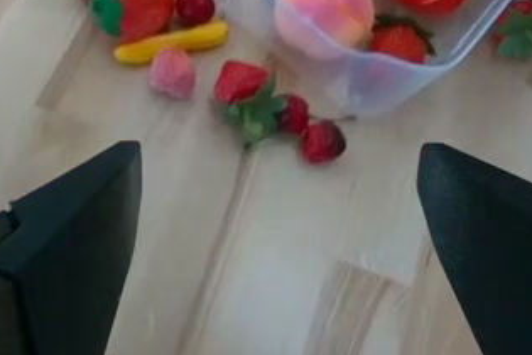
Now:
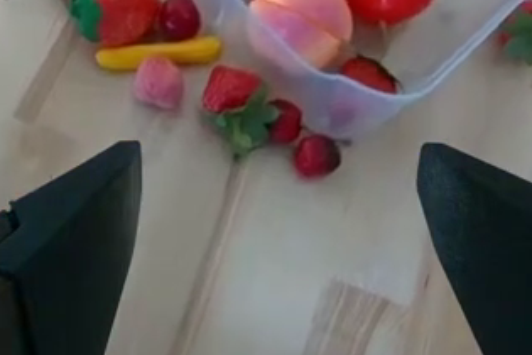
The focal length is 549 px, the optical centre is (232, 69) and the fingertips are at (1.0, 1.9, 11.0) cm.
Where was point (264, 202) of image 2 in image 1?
[273, 188]
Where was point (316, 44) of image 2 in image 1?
[343, 27]
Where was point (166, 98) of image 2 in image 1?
[180, 89]
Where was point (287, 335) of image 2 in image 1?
[295, 312]
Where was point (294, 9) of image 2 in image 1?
out of view
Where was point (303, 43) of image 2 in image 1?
[332, 26]
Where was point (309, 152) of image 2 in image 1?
[316, 139]
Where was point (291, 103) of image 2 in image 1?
[298, 96]
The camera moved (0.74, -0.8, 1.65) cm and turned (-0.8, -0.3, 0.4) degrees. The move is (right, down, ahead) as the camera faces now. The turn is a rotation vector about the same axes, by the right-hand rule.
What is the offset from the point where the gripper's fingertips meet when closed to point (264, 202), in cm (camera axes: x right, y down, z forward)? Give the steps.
Match in image 1: (273, 188)
Lens distortion: small
Corrected for the turn = (273, 188) rotated by (0.8, 0.3, -0.4) degrees = (277, 180)
Parallax in y = 180 - 202 = -22 px
Pixels from centre = 180 - 69 = 111 px
Depth = (focal length * move down - pixels from centre * move ahead) / parallax = (549 * (-0.8) - 111 * 1.65) / (-22) = (-439.2 - 183.15) / (-22) = -622.35 / (-22) = 28.3 cm
Right of the camera = (x - centre x) * depth / focal length = (264 - 232) * 28.3 / 549 = 1.6 cm
Down from the camera = (y - centre y) * depth / focal length = (202 - 69) * 28.3 / 549 = 6.9 cm
From the fingertips = (right, down, depth) - fingertips = (1.6, 6.9, 28.3) - (1.0, 1.9, 11.0) = (0.6, 5.0, 17.3) cm
If I closed now, would that point be between the fingertips? no
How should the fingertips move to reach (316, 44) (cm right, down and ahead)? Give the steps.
Match in image 1: (343, 27)
Lens distortion: too large to triangulate
Depth ~ 27.8 cm
Right of the camera = (x - centre x) * depth / focal length = (316 - 232) * 27.8 / 549 = 4.3 cm
Down from the camera = (y - centre y) * depth / focal length = (44 - 69) * 27.8 / 549 = -1.3 cm
From the fingertips = (right, down, depth) - fingertips = (4.3, -1.3, 27.8) - (1.0, 1.9, 11.0) = (3.3, -3.2, 16.8) cm
If I closed now, would that point be between the fingertips? no
